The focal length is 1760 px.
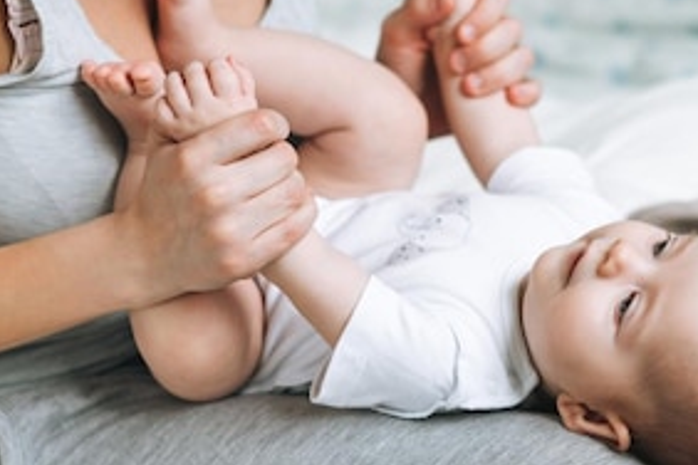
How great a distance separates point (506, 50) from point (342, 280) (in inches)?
12.4

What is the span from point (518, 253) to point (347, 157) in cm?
17

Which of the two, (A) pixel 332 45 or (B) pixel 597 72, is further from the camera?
(B) pixel 597 72

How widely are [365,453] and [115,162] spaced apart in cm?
28

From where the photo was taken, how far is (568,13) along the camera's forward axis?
222 centimetres

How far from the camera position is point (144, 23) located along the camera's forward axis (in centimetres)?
128

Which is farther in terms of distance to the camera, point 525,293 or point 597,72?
point 597,72

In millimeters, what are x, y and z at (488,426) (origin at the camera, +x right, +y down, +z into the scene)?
(95, 133, 1200)

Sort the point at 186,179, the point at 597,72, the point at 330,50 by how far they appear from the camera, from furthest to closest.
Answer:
the point at 597,72
the point at 330,50
the point at 186,179

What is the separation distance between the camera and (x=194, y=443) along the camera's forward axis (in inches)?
48.5

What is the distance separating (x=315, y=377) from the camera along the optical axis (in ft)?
3.99

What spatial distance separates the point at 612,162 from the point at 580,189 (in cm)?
26

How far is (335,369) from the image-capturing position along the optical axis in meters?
1.18

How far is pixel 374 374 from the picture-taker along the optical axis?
3.87 ft

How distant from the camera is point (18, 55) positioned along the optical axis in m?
1.19

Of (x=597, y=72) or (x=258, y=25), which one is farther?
(x=597, y=72)

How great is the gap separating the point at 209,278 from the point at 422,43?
37cm

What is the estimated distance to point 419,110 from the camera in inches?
54.9

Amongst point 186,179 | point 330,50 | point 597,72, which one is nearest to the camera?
point 186,179

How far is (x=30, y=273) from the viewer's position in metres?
1.17

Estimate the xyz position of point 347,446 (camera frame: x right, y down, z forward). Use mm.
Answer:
(-1, 145, 1196)

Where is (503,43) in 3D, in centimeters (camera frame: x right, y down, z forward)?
(12, -15, 140)

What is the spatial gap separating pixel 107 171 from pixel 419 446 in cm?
30
